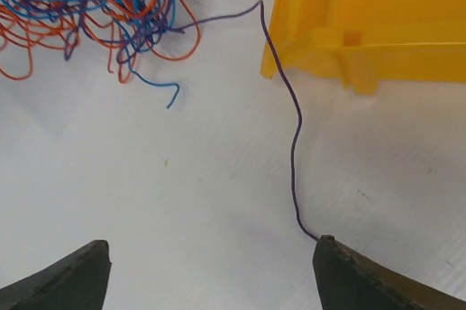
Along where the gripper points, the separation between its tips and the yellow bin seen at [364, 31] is 7.0 centimetres.
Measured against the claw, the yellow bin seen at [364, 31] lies right.
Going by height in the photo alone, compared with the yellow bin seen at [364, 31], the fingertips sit lower.
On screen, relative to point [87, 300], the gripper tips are higher.
